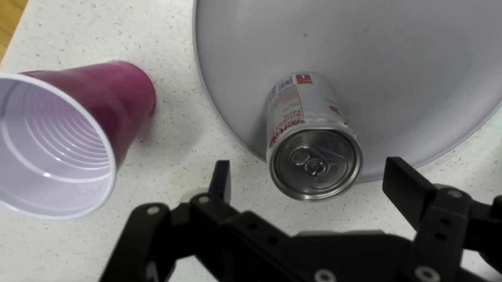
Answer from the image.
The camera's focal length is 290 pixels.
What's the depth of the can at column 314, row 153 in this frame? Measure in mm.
162 mm
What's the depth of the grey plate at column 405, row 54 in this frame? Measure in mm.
237 mm
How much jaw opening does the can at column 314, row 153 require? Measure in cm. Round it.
5 cm
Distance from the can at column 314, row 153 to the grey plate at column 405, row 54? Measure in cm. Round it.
14 cm
